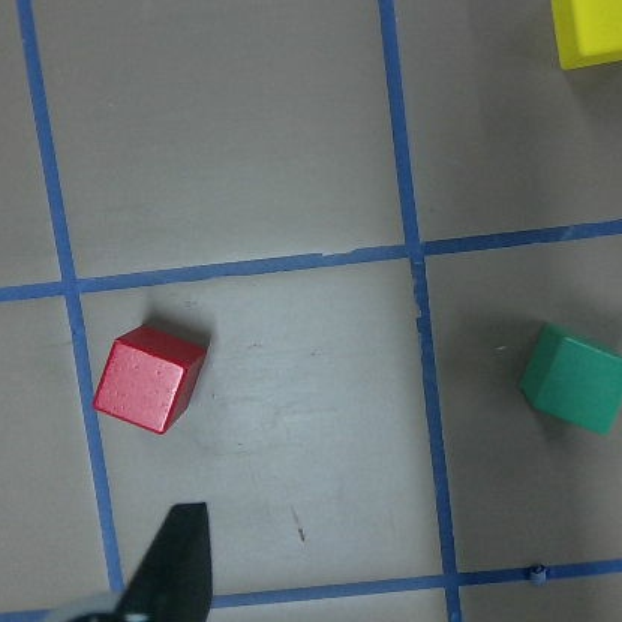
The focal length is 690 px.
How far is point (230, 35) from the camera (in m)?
0.455
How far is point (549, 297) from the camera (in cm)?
46.9
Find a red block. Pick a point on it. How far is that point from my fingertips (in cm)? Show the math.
Where the fingertips would meet: pixel (416, 514), depth ≈ 16.0 cm
Red block: pixel (150, 375), depth ≈ 43.1 cm
Forward = object depth − fingertip depth = 43.1 − 16.0 = 27.1 cm
Right of the fingertips ≈ -14.4 cm
Down from the fingertips ≈ 1.1 cm
Total distance = √(forward² + right² + down²) = √(27.1² + (-14.4)² + 1.1²) = 30.7 cm
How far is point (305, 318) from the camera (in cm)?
47.4
